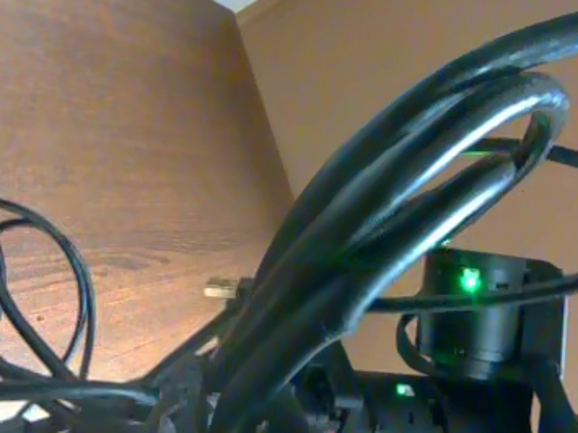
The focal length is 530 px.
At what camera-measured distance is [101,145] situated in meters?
0.529

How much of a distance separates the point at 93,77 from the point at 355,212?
53.8 centimetres

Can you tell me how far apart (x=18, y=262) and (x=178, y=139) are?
11.60 inches

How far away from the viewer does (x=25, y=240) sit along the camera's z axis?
0.415 meters

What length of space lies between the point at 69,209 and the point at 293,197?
1.606 ft

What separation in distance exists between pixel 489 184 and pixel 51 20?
1.814ft

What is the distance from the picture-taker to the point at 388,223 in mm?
83

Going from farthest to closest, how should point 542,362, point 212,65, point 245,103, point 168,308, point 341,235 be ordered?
point 245,103
point 212,65
point 168,308
point 542,362
point 341,235

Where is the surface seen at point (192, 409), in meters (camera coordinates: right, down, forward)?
(-0.013, 0.026, 0.072)

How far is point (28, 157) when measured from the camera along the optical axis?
443 mm

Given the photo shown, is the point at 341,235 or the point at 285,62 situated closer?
the point at 341,235

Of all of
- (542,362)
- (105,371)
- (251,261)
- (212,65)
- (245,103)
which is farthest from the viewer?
(245,103)

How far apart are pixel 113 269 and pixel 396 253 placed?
1.482 ft

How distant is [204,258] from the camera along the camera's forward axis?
626 mm

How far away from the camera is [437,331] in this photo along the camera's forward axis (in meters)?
0.279

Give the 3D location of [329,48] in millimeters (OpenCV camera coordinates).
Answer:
(65, -279, 874)

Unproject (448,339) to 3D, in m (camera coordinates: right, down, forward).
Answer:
(0.079, 0.061, 0.275)

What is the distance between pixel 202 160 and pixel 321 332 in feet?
2.055

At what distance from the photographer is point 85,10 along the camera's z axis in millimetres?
572

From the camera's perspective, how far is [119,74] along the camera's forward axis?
59.1cm

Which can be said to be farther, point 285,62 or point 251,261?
point 285,62

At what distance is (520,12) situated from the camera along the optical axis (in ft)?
2.480
